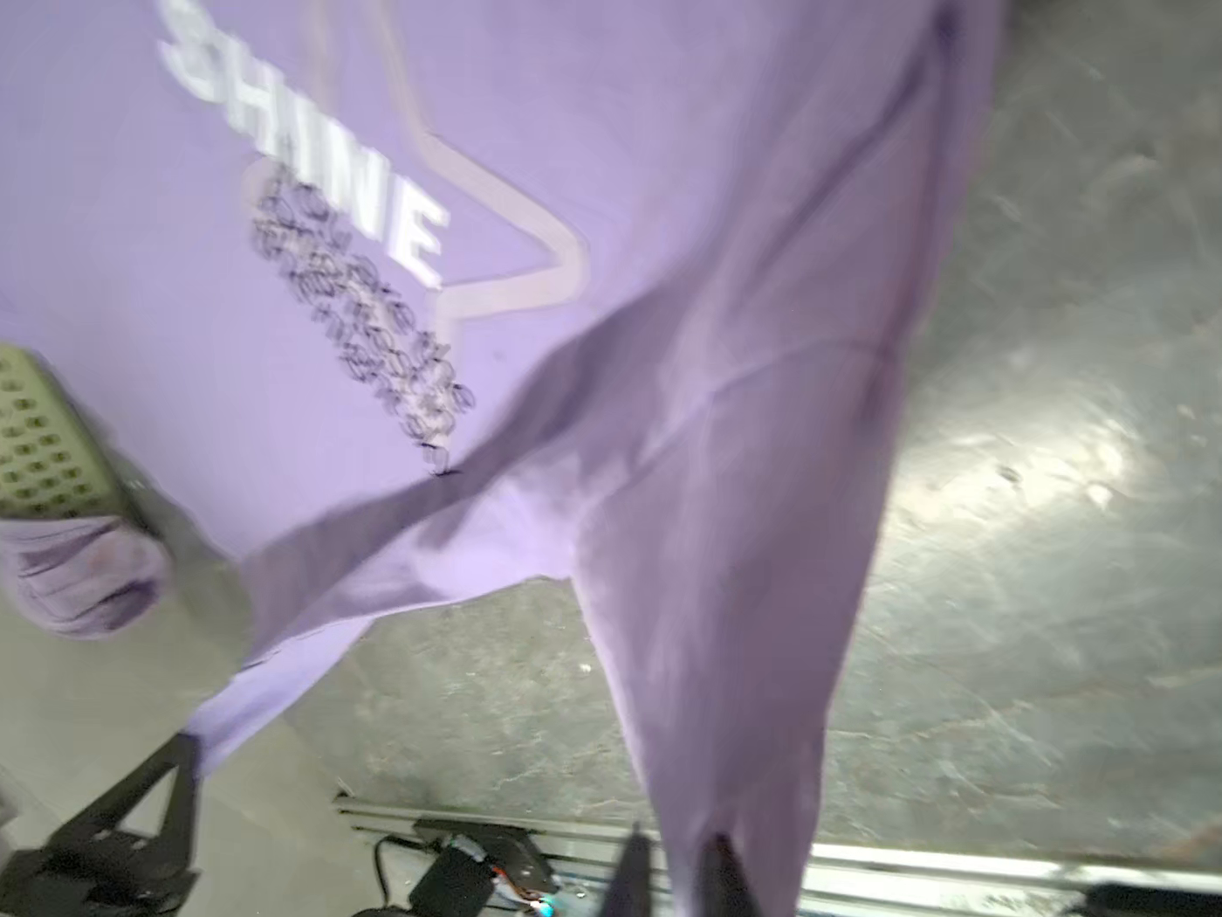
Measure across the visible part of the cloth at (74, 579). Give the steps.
Physical size ~ 10.5 cm
Edges: (73, 520), (75, 638)
Size in pixels = sqrt((75 - 73)**2 + (638 - 520)**2) = 118 px
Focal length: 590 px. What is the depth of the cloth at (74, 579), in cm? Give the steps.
Depth = focal length * physical size / size in pixels = 590 * 10.5 / 118 = 52.5 cm
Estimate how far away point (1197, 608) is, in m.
0.17
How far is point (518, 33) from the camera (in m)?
0.18
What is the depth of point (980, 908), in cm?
28.4
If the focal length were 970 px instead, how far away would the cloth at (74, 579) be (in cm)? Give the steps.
Depth = focal length * physical size / size in pixels = 970 * 10.5 / 118 = 86.3 cm
